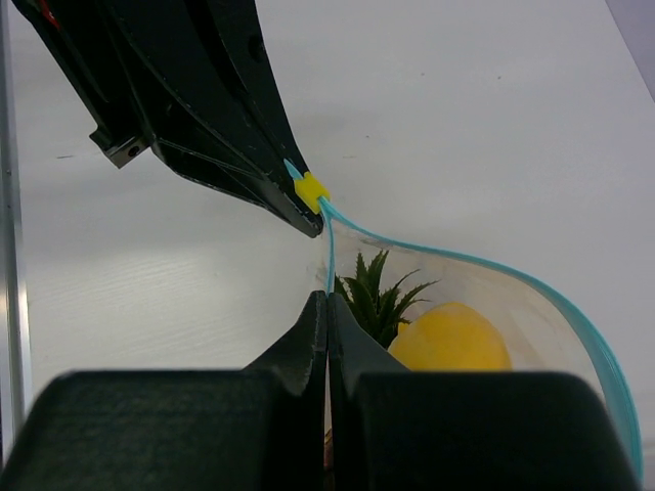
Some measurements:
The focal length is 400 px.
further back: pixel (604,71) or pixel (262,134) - pixel (604,71)
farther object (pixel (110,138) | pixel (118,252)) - pixel (118,252)
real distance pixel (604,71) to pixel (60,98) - 61 centimeters
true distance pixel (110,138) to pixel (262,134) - 7 centimeters
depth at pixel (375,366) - 8 centimeters
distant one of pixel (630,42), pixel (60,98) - pixel (630,42)
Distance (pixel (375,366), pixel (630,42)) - 61 centimeters
